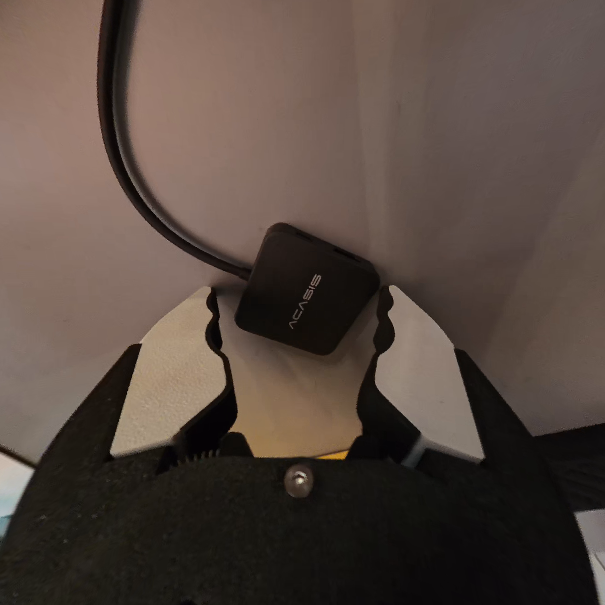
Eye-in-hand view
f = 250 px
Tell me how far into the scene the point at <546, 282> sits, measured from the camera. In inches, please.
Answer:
5.5 in
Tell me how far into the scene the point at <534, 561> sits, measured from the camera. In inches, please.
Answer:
1.7 in
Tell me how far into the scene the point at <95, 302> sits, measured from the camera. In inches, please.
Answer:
5.7 in
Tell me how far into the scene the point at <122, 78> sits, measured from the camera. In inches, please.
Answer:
3.7 in
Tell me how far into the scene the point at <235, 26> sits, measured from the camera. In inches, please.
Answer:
3.4 in
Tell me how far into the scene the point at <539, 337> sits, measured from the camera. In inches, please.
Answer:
6.3 in
